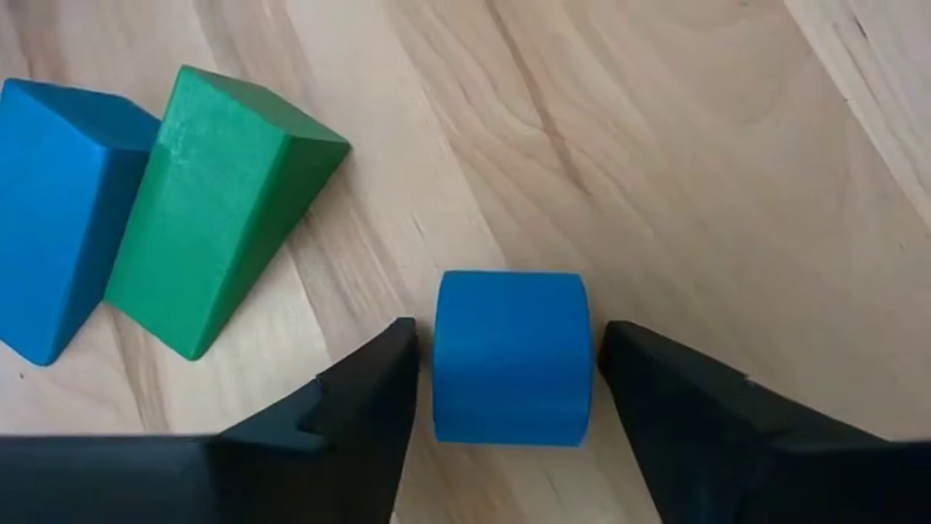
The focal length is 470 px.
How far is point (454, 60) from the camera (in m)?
0.116
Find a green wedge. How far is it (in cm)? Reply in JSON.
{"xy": [218, 205], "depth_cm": 9.6}
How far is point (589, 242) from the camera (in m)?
0.109
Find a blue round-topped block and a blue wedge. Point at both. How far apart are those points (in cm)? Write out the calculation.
Blue round-topped block: pixel (512, 357), depth: about 8.4 cm
Blue wedge: pixel (66, 211), depth: about 9.6 cm
Gap across the image: about 9.5 cm
Depth gap = 9.6 - 8.4 = 1.2 cm
Straight-line distance = sqrt(gap across the image^2 + depth gap^2) = sqrt(9.5^2 + 1.2^2) = 9.6 cm
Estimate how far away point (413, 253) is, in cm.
11.0
